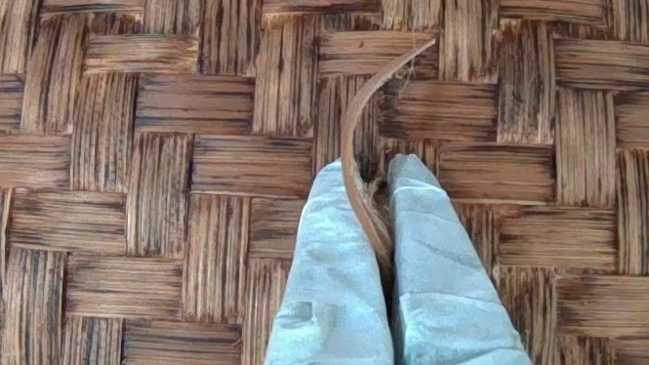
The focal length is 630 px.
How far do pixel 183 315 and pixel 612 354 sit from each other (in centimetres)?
8.6

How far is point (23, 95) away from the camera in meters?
0.14

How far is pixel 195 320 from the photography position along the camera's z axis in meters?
0.13

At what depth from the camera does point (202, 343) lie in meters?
0.13

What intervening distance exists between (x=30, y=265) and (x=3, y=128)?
0.099ft

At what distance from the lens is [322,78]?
13.2 cm

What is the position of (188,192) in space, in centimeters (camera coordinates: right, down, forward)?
(-2.8, 0.2, 13.0)

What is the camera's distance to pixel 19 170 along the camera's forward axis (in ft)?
0.44

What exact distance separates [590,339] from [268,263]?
0.217ft

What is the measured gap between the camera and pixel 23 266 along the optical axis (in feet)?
0.43

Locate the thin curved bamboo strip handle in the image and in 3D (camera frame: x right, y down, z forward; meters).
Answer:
[367, 98], at (0.009, -0.017, 0.130)

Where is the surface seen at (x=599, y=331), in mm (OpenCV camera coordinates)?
(55, 30, 126)

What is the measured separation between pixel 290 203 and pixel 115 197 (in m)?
0.04

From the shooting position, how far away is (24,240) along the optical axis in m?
0.13

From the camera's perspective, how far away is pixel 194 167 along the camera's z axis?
5.14 inches
